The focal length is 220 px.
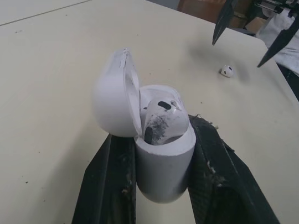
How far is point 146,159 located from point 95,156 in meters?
0.01

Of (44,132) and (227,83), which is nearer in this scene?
(44,132)

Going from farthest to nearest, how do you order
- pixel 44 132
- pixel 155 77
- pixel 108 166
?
1. pixel 155 77
2. pixel 44 132
3. pixel 108 166

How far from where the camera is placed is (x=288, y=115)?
0.918 ft

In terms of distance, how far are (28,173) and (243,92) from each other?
0.26 metres

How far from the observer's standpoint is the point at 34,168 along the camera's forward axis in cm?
12.9

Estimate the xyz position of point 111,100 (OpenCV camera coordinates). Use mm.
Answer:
(-11, -3, 61)

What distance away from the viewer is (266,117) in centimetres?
26.0

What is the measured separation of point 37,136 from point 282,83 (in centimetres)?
36.7

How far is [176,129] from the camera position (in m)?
0.07

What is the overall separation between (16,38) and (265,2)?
0.29 m

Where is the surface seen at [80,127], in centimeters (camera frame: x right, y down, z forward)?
(-5.3, 1.2, 16.3)

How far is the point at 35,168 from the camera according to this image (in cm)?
12.9

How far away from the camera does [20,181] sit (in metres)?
0.12

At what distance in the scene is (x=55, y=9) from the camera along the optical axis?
1.090 ft

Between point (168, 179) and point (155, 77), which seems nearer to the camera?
point (168, 179)

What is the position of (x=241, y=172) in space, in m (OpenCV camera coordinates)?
(0.026, 0.017, 0.062)

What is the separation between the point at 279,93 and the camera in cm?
32.6

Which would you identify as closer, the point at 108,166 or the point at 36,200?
the point at 108,166

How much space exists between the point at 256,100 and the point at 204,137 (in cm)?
24.6

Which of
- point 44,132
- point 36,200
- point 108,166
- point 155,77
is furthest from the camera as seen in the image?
point 155,77

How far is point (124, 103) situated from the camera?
0.06 m

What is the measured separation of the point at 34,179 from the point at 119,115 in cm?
9.3
